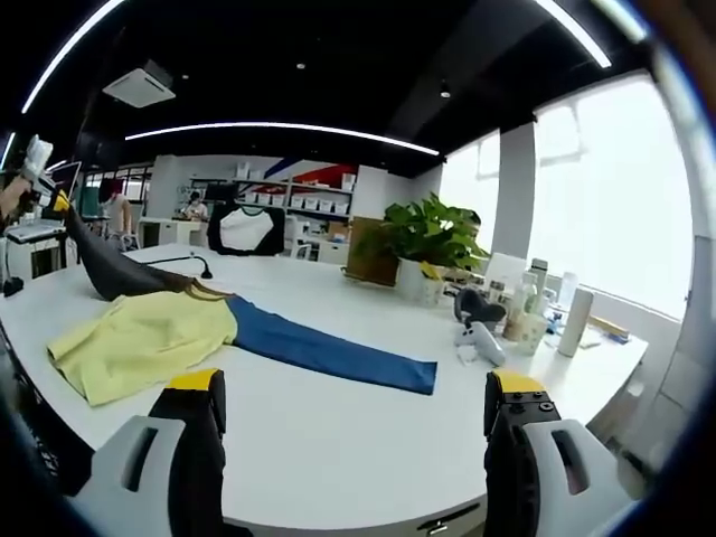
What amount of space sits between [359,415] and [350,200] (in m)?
5.24

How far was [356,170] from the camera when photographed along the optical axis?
5.30 m

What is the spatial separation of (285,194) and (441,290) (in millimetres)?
5015

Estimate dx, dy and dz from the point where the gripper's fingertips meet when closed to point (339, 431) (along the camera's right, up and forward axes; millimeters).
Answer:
(-28, -110, 69)

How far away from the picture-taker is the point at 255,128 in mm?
4008

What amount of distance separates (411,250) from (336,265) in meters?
0.56

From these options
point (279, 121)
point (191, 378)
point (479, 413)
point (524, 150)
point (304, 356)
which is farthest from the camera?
point (279, 121)

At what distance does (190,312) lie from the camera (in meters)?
0.36

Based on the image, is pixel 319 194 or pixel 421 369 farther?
pixel 319 194

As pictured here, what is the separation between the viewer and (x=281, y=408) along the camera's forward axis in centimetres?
21.2

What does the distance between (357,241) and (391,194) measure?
15.735ft

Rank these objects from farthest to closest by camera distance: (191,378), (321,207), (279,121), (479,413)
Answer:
(321,207) > (279,121) > (479,413) > (191,378)

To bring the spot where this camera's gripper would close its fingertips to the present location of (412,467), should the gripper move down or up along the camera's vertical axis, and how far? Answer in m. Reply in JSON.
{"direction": "down", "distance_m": 0.127}

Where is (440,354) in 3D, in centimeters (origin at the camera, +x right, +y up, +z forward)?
(15.7, -16.1, 39.9)

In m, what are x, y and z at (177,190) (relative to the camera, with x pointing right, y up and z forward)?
(-4.755, 2.046, 4.718)

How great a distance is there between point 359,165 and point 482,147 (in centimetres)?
308.9

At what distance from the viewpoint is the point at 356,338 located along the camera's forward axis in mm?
425

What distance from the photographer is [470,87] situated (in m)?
1.83

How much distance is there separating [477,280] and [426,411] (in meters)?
0.56

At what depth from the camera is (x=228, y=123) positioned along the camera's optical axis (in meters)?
3.23

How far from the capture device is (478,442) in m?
0.18

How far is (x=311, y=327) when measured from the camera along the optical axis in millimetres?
440

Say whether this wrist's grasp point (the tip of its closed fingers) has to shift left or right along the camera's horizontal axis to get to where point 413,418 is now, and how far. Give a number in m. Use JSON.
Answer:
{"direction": "right", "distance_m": 0.055}

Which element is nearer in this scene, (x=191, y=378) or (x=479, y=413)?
(x=191, y=378)

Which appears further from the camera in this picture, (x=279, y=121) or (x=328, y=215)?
(x=328, y=215)

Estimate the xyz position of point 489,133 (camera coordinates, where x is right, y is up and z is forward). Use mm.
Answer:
(1856, 1860, 2506)

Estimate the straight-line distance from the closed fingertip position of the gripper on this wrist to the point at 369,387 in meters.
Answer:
0.18
